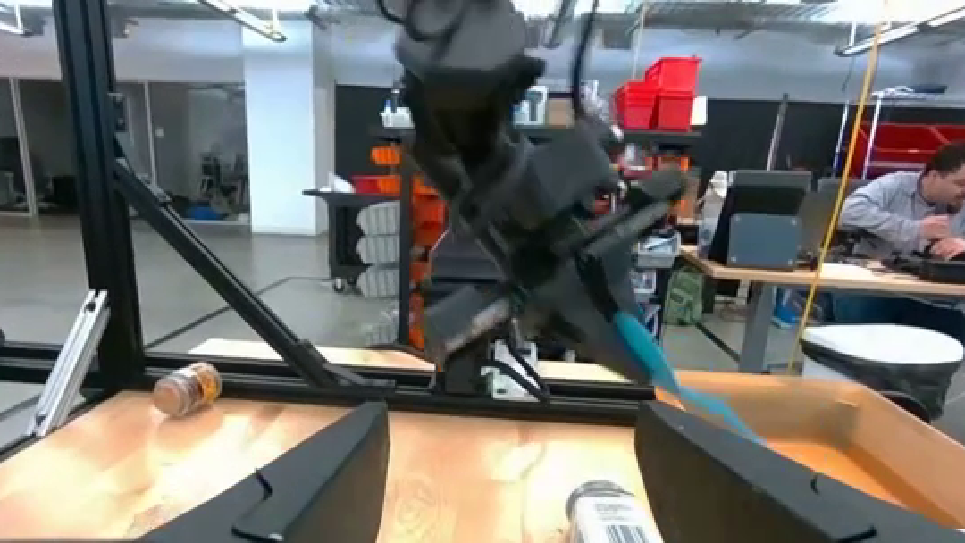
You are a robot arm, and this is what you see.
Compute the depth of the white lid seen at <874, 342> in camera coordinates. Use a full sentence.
The white lid seen at <874, 342> sits 1808 mm from the camera.
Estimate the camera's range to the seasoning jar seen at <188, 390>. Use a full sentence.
Seen from the camera, the seasoning jar seen at <188, 390> lies at a depth of 544 mm.
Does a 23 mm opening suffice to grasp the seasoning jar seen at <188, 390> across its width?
No
